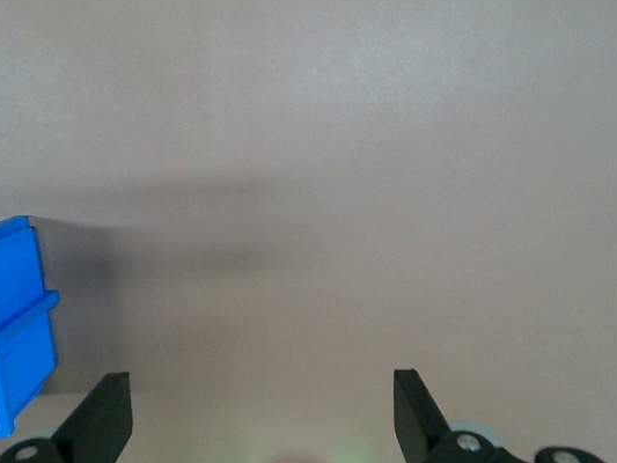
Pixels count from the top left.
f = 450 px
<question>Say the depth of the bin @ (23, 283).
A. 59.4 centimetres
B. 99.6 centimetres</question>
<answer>A. 59.4 centimetres</answer>
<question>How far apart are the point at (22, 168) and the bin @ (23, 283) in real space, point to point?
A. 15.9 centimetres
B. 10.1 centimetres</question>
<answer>A. 15.9 centimetres</answer>
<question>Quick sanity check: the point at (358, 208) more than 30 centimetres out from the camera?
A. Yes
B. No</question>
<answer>A. Yes</answer>
